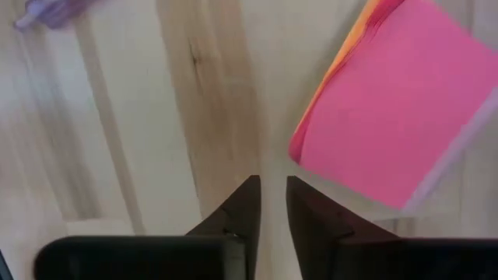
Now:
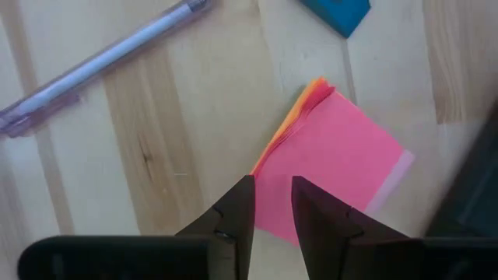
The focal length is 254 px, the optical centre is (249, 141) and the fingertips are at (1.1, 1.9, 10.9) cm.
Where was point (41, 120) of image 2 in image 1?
[81, 10]
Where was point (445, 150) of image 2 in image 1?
out of view
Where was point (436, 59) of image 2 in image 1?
out of view
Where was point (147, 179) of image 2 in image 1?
[196, 85]
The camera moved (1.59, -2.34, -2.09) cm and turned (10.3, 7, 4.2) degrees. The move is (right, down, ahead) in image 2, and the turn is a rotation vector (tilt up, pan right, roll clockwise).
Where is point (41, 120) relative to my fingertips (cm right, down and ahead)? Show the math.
Match in image 1: (81, 10)
Lens distortion: small
Corrected for the turn = (81, 10) rotated by (-10.3, -7, -4.2) degrees = (39, 68)
Shift in y = 68 − 120 = -52 px
Pixels from centre = 68 − 141 = -73 px
Depth = (focal length × move down − pixels from centre × move ahead) ÷ shift = (254 × (-2.34) − (-73) × (-2.09)) ÷ (-52) = (-594.36 − 152.57) ÷ (-52) = -746.93 ÷ (-52) = 14.4 cm
Right of the camera ≈ -12.0 cm
Down from the camera ≈ -1.2 cm
Offset = (right, down, depth) − fingertips = (-12.0, -1.2, 14.4) − (1.1, 1.9, 10.9) = (-13.1, -3.1, 3.5) cm
Between the fingers? no
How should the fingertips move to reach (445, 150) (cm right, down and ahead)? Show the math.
Match in image 1: out of view, so can't triangulate
Depth by eye ≈ 14.3 cm
Right of the camera ≈ 11.2 cm
Down from the camera ≈ 0.5 cm
Offset = (right, down, depth) − fingertips = (11.2, 0.5, 14.3) − (1.1, 1.9, 10.9) = (10.1, -1.4, 3.4) cm
Between the fingers? no
